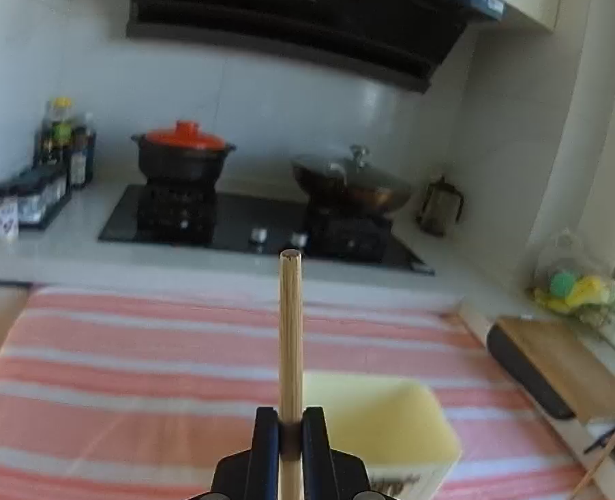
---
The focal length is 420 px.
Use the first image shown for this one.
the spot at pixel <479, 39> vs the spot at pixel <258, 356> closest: spot at pixel <258, 356>
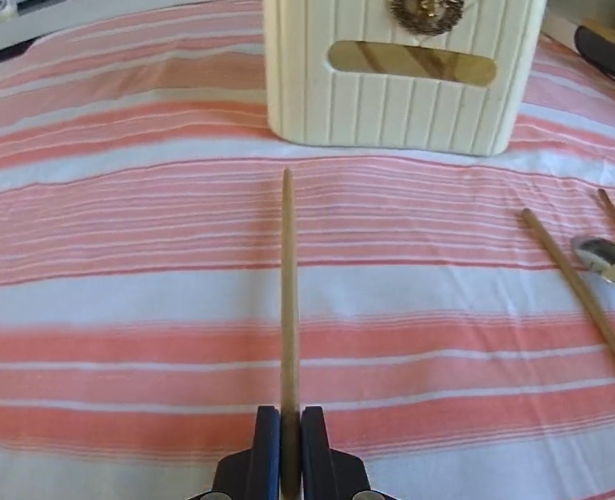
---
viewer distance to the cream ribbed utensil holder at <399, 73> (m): 0.212
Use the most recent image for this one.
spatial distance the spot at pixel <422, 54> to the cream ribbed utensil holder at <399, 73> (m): 0.017
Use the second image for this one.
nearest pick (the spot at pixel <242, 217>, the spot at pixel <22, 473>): spot at pixel <22, 473>
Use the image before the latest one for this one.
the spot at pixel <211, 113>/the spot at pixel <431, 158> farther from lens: spot at pixel <431, 158>
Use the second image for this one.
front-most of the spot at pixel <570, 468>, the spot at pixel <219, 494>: spot at pixel <219, 494>
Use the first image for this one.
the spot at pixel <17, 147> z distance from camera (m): 0.773
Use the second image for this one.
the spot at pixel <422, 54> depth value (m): 0.203
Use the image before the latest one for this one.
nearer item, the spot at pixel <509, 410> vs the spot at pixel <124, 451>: spot at pixel <124, 451>
